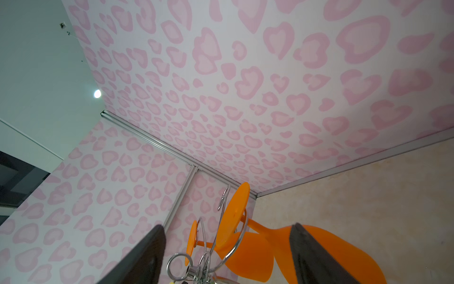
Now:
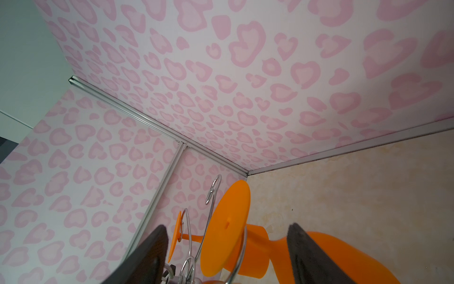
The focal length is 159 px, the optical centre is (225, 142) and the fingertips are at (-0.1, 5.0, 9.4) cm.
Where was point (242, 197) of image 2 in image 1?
[244, 191]
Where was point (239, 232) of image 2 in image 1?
[240, 215]
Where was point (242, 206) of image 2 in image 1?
[243, 198]
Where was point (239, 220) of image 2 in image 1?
[241, 208]
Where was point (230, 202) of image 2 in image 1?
[236, 200]
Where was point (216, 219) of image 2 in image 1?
[225, 216]
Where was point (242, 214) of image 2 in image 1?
[243, 203]
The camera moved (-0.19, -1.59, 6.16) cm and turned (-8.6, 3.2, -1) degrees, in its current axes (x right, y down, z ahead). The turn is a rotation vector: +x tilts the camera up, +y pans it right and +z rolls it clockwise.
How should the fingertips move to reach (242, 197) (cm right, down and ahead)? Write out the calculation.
Same point in image 1: (244, 191)
Lens distortion: small
With the camera's turn undone = (244, 191) rotated by (8.6, -3.2, 1) degrees = (234, 166)
Disparity in y = 166 - 197 = -31 px
Pixels from centre = 166 - 142 = 24 px
Depth = (focal length * move down - pixels from centre * move ahead) / disparity = (159 * (-1.59) - 24 * 6.16) / (-31) = (-252.81 - 147.84) / (-31) = -400.65 / (-31) = 12.9 cm
Right of the camera ~ 1.4 cm
Down from the camera ~ 4.1 cm
Offset = (right, down, depth) - fingertips = (1.4, 4.1, 12.9) - (-0.1, 5.0, 9.4) = (1.5, -0.9, 3.5) cm
Between the fingers? no
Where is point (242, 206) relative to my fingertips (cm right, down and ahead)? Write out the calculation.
Same point in image 1: (243, 198)
Lens distortion: small
With the camera's turn undone = (243, 198) rotated by (8.6, -3.2, 1) degrees = (233, 172)
Disparity in y = 172 - 206 = -34 px
Pixels from centre = 172 - 142 = 30 px
Depth = (focal length * move down - pixels from centre * move ahead) / disparity = (159 * (-1.59) - 30 * 6.16) / (-34) = (-252.81 - 184.8) / (-34) = -437.61 / (-34) = 12.9 cm
Right of the camera ~ 1.3 cm
Down from the camera ~ 4.8 cm
Offset = (right, down, depth) - fingertips = (1.3, 4.8, 12.9) - (-0.1, 5.0, 9.4) = (1.4, -0.2, 3.5) cm
Between the fingers? no
